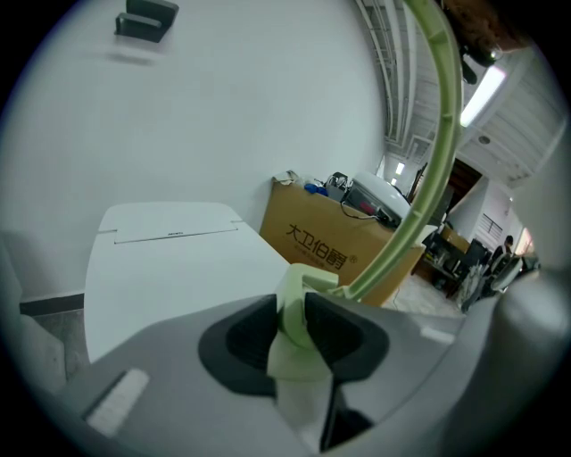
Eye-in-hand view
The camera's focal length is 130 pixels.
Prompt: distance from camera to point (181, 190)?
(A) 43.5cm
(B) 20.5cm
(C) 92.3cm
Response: (A) 43.5cm

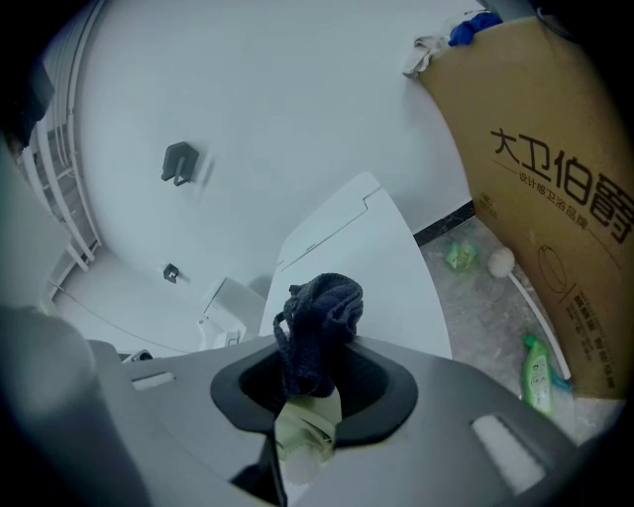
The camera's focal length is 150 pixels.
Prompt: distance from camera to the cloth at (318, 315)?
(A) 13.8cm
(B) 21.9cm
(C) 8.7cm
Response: (C) 8.7cm

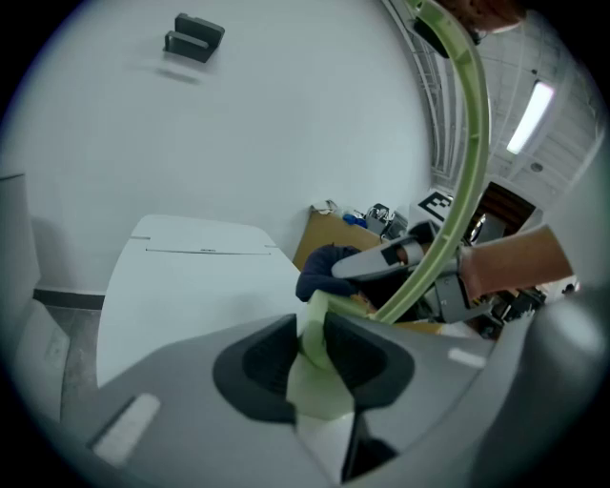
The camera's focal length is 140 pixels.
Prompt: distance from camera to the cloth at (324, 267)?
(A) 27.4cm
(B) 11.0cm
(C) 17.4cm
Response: (C) 17.4cm

